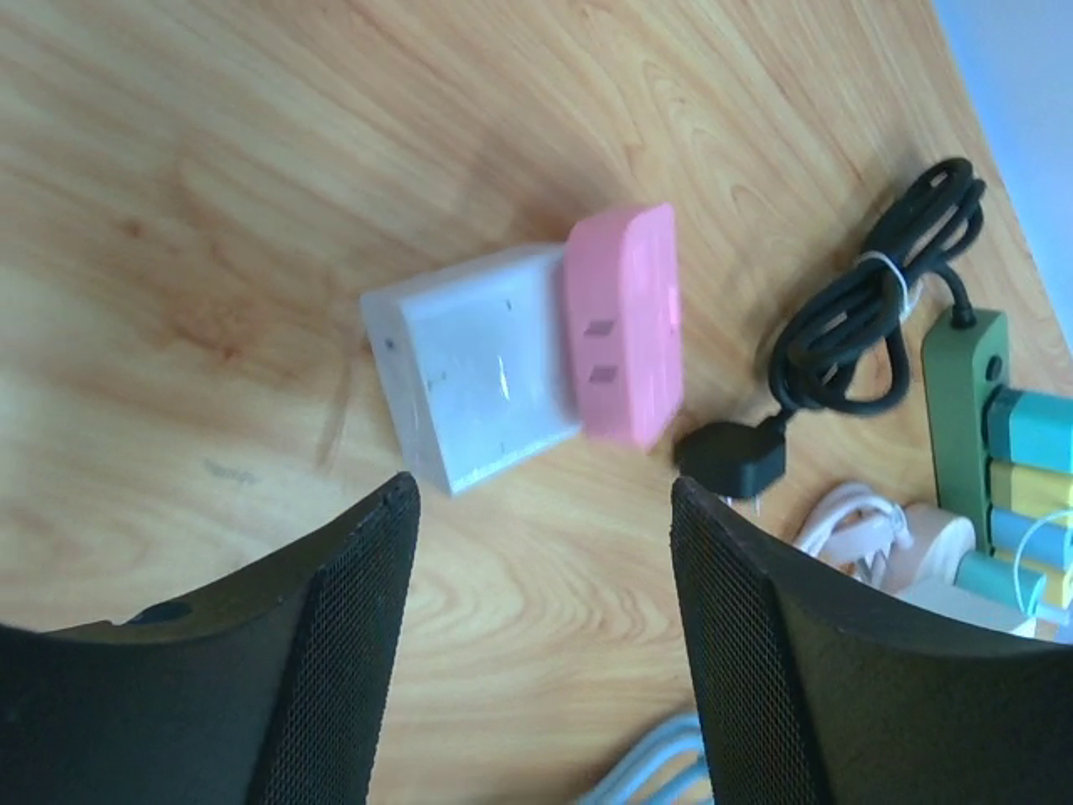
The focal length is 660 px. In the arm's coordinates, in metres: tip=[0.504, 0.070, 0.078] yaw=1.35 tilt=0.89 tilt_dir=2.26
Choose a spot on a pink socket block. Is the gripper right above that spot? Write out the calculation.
Pink socket block: at (621, 264)
Spot straight below the gripper: (472, 465)
Offset right in the picture ≈ 0.031 m
Offset up in the picture ≈ 0.053 m
Picture right, in the arm's axes = (cos(yaw), sin(yaw)) = (cos(1.35), sin(1.35)) = (0.219, 0.976)
Picture up, in the arm's axes = (-sin(yaw), cos(yaw)) = (-0.976, 0.219)
Move = offset right × picture right + offset up × picture up = 0.031 × (0.219, 0.976) + 0.053 × (-0.976, 0.219) = (-0.045, 0.042) m
Target = tip + move = (0.504, 0.070) + (-0.045, 0.042) = (0.459, 0.112) m
Distance to move = √((-0.045)² + 0.042²) = 0.062 m
Lined up (within 0.02 m)? 0.062 ≥ 0.02, so no
